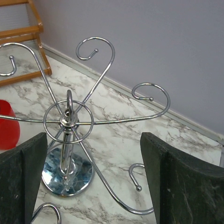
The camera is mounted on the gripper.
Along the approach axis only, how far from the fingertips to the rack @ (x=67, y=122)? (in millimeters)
approximately 41 millimeters
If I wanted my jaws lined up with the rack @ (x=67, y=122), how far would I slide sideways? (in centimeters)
3.1 centimeters to the left
